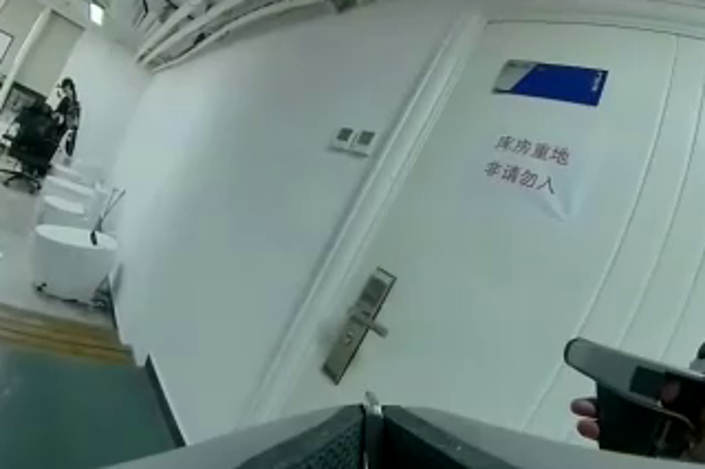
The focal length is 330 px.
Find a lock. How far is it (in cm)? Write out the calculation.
Pixel: (362, 320)
Edge pixels: (337, 384), (391, 276)
Apparent span = √((391 − 337)² + (384 − 276)²) = 121 px
Real span ≈ 33.4 cm
Depth = focal length × real span ÷ apparent span = 330 × 33.4 ÷ 121 = 91.1 cm
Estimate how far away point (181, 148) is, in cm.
236.2
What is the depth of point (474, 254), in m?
0.753
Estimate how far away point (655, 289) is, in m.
0.508
